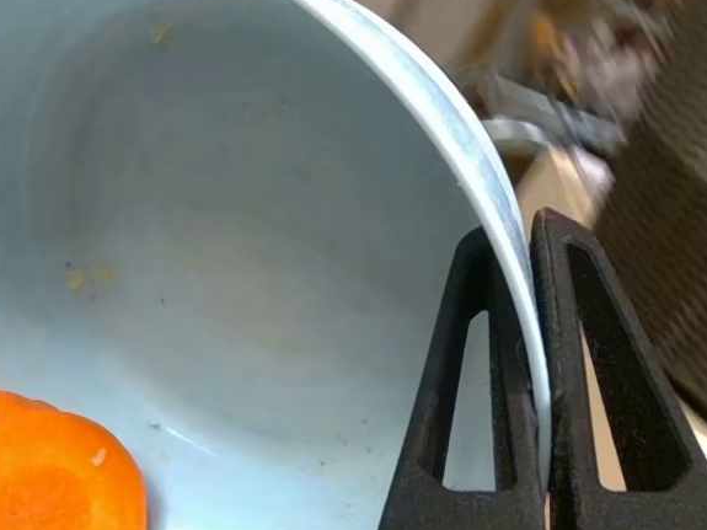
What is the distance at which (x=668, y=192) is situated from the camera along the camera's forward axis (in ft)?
1.91

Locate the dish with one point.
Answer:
(78, 233)

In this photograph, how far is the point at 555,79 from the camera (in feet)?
3.55

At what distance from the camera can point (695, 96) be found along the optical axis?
565 mm

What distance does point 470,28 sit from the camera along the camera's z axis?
5.179 feet

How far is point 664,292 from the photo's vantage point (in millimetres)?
584

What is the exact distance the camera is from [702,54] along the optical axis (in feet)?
1.85

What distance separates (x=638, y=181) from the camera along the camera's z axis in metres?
0.61
